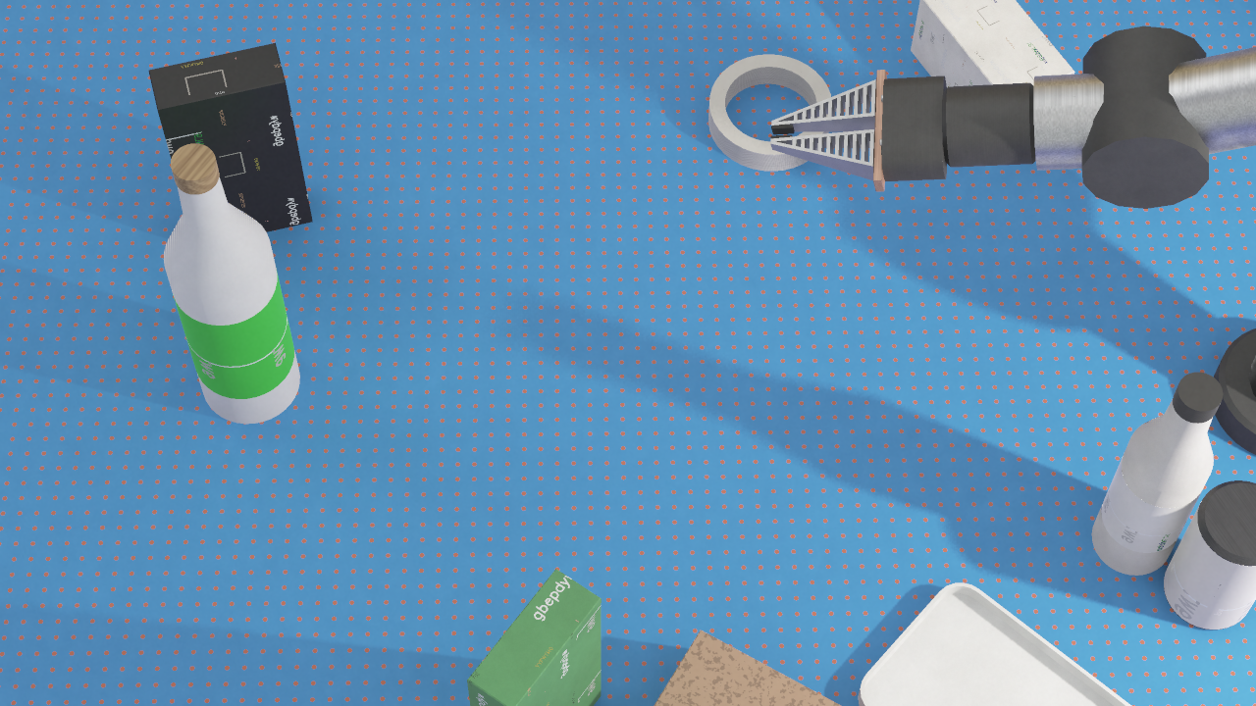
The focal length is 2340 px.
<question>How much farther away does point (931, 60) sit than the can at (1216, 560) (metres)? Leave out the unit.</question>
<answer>0.32</answer>
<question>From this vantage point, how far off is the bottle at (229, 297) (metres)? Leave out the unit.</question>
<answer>1.64</answer>
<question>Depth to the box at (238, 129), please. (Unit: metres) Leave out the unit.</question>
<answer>1.76</answer>
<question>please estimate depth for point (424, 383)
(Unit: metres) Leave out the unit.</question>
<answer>1.82</answer>
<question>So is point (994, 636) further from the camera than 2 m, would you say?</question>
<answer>no</answer>
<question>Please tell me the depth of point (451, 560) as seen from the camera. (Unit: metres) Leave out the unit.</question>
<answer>1.74</answer>
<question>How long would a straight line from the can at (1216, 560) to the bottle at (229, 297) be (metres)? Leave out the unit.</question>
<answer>0.71</answer>
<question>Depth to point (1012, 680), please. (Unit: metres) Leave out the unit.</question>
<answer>1.70</answer>
